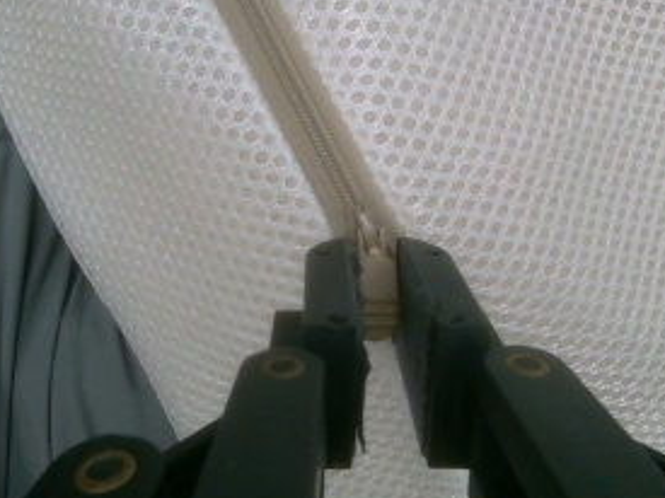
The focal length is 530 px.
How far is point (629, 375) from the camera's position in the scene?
0.420 feet

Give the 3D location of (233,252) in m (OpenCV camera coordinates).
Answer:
(-0.021, 0.001, 0.111)

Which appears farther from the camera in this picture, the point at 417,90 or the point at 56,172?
the point at 56,172

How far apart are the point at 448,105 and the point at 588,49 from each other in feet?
0.136

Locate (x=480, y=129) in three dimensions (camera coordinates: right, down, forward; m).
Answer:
(0.030, -0.025, 0.108)

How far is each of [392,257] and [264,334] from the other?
3.3 cm

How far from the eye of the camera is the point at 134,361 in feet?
0.748

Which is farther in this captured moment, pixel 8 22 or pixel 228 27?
pixel 8 22

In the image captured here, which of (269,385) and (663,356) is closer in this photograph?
(269,385)

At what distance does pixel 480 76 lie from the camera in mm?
109

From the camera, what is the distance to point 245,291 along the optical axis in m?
0.112

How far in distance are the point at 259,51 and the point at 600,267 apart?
8.9 centimetres

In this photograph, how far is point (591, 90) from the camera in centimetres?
12.0

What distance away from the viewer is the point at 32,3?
0.120 meters

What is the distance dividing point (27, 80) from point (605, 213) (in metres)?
0.148

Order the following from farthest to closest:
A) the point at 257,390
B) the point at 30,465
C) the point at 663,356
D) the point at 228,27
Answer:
1. the point at 30,465
2. the point at 663,356
3. the point at 228,27
4. the point at 257,390

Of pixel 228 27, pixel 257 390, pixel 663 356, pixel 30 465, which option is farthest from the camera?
pixel 30 465

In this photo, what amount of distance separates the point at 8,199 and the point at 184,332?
16.0 cm

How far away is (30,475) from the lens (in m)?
0.230

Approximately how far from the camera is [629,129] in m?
0.124

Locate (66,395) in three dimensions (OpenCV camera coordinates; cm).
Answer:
(-11.6, 6.4, 22.7)

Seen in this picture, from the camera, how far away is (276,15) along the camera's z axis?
10.5 centimetres

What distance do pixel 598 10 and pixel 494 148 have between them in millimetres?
46
